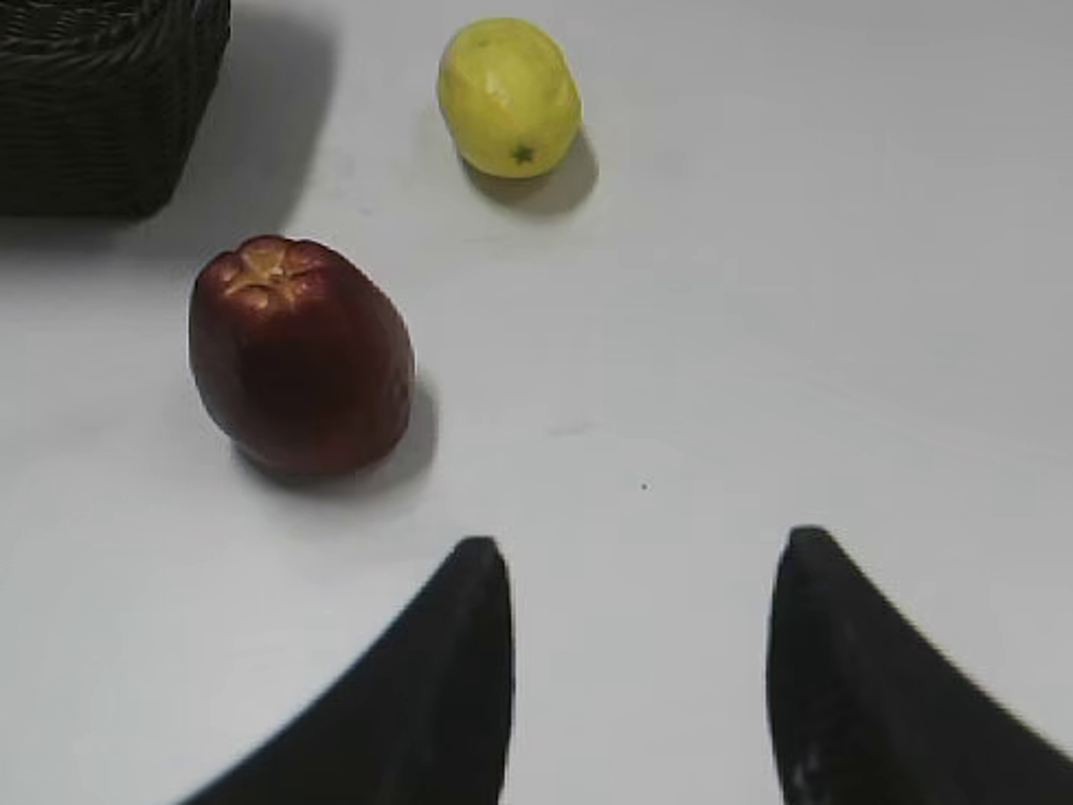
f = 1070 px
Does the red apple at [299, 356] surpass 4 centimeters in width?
Yes

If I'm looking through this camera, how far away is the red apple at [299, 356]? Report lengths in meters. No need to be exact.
0.37

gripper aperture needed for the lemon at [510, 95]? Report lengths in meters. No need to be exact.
0.06

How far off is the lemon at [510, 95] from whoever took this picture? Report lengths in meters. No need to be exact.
0.48

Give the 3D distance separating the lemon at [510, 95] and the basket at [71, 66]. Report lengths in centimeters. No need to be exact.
17

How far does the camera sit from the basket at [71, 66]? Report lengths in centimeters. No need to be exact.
41

